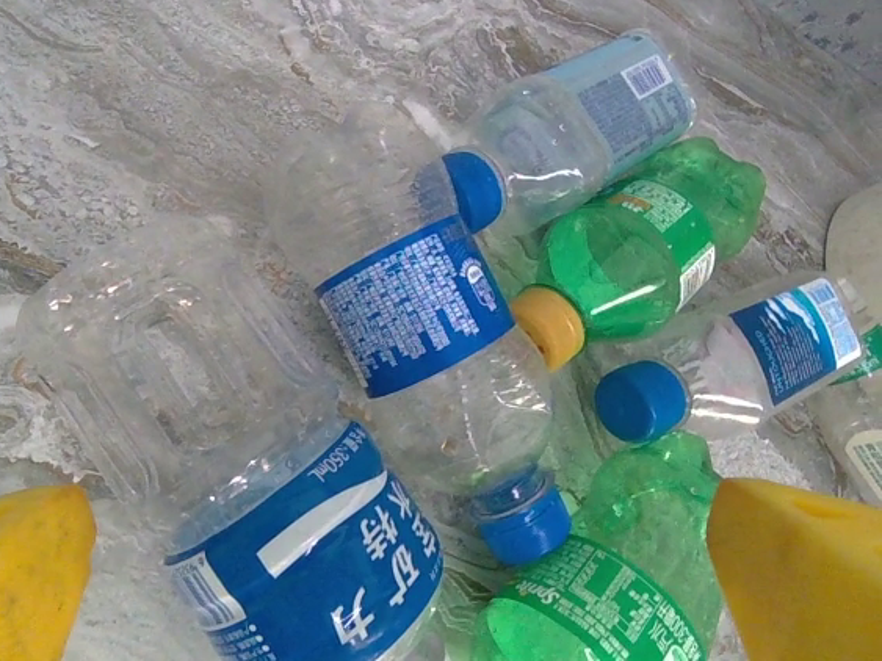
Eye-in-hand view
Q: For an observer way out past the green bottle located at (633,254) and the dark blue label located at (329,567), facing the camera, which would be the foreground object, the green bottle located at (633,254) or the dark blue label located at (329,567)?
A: the green bottle
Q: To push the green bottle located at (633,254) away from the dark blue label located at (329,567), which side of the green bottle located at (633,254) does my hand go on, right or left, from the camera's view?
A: left
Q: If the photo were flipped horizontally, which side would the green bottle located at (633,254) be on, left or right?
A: left
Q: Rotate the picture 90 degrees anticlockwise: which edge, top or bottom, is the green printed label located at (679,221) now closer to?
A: top
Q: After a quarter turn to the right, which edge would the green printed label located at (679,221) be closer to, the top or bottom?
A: bottom
